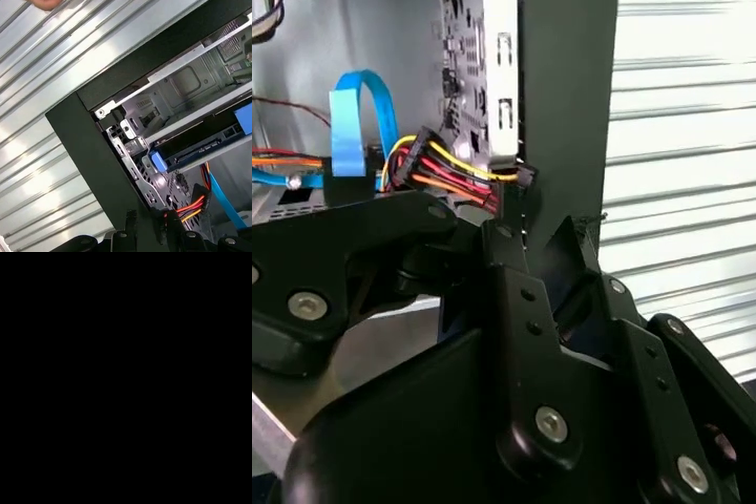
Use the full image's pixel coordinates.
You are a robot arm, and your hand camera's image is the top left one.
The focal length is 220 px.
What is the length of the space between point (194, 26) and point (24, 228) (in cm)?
48.1

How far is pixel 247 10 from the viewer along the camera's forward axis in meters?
0.13

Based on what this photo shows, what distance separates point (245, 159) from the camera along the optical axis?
30.7cm

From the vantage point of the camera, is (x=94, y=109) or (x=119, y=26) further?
(x=119, y=26)

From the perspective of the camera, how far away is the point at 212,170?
32.2cm

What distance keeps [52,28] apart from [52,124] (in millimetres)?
237

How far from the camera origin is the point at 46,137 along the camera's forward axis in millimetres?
395

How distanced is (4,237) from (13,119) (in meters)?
0.26

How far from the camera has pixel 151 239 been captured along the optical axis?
0.18 metres

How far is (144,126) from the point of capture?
0.21 meters

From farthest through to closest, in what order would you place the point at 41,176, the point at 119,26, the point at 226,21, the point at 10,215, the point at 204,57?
1. the point at 10,215
2. the point at 41,176
3. the point at 119,26
4. the point at 204,57
5. the point at 226,21

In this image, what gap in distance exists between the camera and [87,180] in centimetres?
18.1

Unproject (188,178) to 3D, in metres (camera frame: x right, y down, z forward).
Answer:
(0.098, 0.083, 0.334)

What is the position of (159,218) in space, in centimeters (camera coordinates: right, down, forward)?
(2.6, 7.1, 16.4)

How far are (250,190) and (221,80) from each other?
0.565 feet

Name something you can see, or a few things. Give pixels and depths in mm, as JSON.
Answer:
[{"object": "disk", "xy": [203, 148], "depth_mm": 171}]

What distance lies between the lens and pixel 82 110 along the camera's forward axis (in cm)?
17.0

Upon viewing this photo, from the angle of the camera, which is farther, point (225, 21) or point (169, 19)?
point (169, 19)
